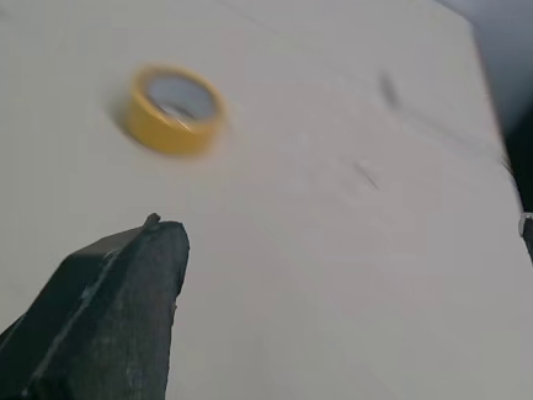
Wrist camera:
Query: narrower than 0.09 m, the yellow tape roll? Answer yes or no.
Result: yes
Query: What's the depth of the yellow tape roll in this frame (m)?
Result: ~0.232 m
